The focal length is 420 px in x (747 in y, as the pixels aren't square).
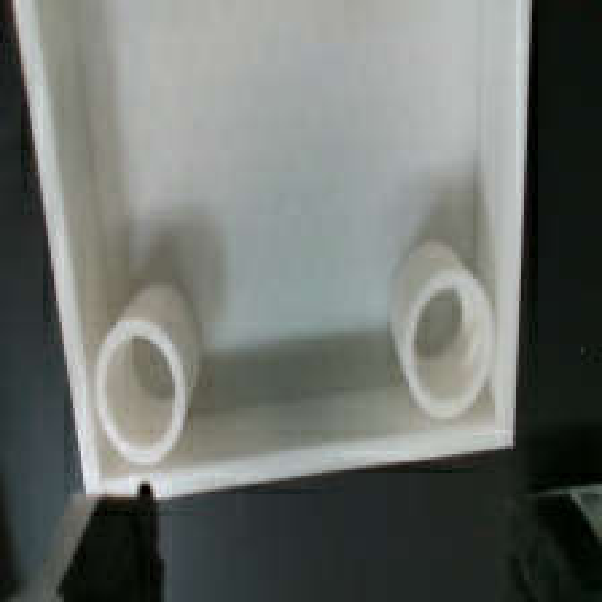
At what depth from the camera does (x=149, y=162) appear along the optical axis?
16.7cm

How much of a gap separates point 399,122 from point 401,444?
0.233ft

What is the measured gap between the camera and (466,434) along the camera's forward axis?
164 mm

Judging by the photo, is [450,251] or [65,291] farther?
[450,251]

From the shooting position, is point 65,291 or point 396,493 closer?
point 65,291

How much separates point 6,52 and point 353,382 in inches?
6.12

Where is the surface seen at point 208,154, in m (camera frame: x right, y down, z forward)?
(-0.038, -0.032, 0.168)

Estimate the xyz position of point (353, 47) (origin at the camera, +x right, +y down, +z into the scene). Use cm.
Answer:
(1.8, -5.4, 16.2)

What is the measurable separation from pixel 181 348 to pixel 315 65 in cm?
7.9

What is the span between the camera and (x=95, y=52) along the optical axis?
16.0 cm

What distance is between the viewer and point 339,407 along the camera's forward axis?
18.0 cm

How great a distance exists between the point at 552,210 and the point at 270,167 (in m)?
0.117

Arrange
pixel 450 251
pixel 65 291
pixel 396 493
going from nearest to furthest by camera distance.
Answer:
pixel 65 291 → pixel 450 251 → pixel 396 493

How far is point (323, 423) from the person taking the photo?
0.172 metres

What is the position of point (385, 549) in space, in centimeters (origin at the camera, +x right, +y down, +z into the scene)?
(3.8, 6.8, 20.3)

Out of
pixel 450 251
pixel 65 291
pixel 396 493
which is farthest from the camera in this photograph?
pixel 396 493

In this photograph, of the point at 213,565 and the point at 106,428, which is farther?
the point at 213,565

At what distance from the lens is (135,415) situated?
16.7cm

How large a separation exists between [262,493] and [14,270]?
4.60 inches

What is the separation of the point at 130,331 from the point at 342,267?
0.273ft

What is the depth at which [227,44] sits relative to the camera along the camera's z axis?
0.528ft

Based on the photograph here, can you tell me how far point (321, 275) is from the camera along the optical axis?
0.177 m

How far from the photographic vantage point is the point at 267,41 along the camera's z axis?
0.529 feet
